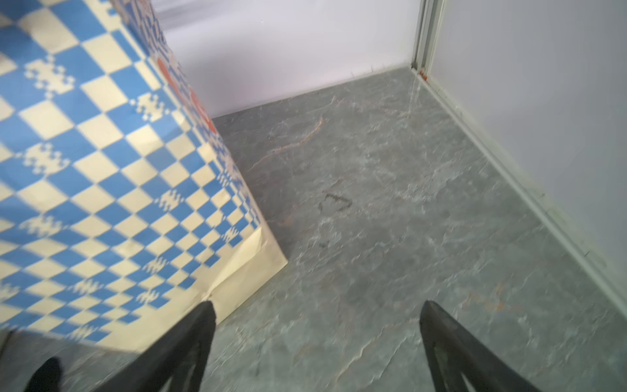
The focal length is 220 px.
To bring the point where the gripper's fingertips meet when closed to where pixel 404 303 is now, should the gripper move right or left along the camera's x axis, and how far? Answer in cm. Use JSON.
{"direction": "right", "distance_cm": 9.6}

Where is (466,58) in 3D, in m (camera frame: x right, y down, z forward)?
(0.272, -0.222, 0.401)

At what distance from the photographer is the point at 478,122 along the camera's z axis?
0.398m

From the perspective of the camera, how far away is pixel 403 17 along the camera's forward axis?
0.469 metres

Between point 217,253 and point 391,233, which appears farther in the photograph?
point 391,233

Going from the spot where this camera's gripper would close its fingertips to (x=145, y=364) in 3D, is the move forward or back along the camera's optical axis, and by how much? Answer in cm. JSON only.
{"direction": "back", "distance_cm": 3.3}

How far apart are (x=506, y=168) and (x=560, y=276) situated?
158mm

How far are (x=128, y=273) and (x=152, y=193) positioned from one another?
60 millimetres

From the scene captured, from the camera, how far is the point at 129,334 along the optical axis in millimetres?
180

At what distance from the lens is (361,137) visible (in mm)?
395

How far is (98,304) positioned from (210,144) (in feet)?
0.420

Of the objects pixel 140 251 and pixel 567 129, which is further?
pixel 567 129

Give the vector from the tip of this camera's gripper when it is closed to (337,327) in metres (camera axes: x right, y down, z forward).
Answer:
(0.023, 0.090, 0.142)

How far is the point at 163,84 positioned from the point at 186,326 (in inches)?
4.07

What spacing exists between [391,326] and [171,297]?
208 millimetres

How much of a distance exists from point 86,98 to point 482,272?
0.341 meters

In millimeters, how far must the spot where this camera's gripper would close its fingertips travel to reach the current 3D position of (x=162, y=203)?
110

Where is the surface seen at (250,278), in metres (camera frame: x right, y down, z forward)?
(-0.074, 0.093, 0.243)

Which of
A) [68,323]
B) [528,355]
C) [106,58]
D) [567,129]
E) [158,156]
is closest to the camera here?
[106,58]

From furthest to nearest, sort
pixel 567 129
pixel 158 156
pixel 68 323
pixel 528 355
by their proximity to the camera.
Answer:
1. pixel 567 129
2. pixel 528 355
3. pixel 68 323
4. pixel 158 156

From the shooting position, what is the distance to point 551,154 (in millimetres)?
292

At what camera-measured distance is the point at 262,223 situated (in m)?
0.220

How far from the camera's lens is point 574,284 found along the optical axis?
0.223m

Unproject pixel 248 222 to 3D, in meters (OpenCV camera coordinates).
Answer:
(-0.061, 0.028, 0.194)

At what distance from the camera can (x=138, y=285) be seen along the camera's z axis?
15.5cm

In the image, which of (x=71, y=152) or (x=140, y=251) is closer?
(x=71, y=152)

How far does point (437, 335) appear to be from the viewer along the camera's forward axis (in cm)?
8.3
